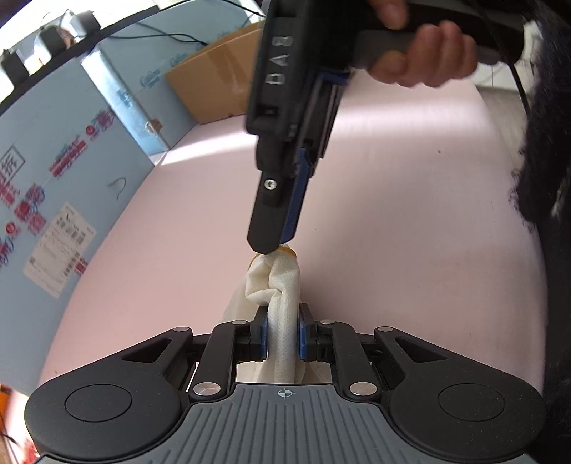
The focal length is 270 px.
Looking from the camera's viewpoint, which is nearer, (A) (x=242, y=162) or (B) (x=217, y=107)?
(A) (x=242, y=162)

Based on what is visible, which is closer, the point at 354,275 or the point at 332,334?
the point at 332,334

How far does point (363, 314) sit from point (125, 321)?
0.226m

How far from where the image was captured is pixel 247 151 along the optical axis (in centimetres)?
33.2

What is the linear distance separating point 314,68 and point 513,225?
0.559 feet

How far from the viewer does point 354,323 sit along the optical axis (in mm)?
152

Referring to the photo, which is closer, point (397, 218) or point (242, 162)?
point (397, 218)

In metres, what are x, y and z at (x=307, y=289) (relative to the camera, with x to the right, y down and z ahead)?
(0.014, 0.029, 0.178)

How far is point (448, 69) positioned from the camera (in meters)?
0.098

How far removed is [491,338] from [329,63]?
16.9cm

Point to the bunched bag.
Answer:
(276, 281)

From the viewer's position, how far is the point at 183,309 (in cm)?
20.9

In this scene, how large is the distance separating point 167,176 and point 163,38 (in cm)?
31.8

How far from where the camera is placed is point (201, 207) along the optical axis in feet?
0.954

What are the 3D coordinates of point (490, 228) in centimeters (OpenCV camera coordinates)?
(14.4, -1.2, 14.8)

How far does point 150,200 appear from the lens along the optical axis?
36.3cm

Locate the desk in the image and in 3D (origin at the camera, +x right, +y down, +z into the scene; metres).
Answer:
(392, 232), at (0.075, -0.010, 0.179)

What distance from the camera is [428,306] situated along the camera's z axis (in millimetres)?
139

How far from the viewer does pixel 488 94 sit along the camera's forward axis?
0.245 meters
